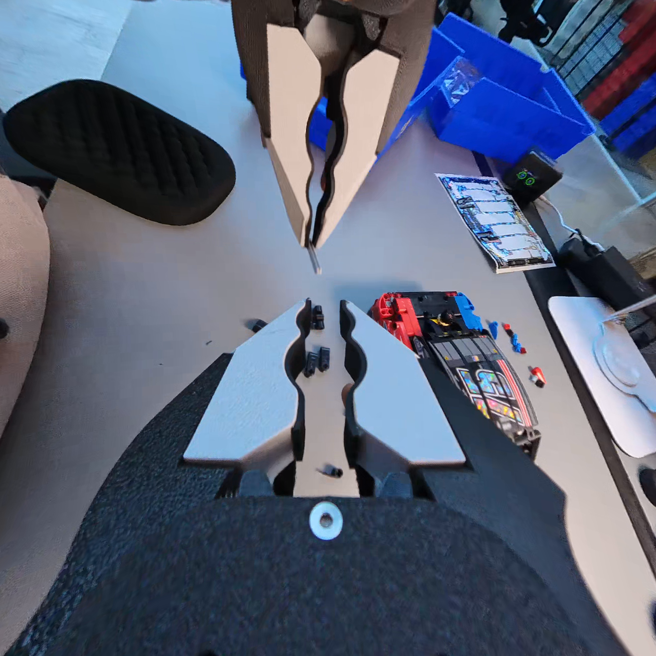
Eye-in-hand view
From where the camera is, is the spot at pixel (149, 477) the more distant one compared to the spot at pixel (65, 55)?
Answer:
no
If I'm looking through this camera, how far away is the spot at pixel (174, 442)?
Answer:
6.7 cm
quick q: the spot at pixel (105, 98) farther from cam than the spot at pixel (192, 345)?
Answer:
yes
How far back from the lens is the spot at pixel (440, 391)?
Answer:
8.1 cm
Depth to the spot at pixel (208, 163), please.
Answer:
28.7 cm
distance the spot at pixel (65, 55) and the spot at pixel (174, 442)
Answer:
195.9 cm
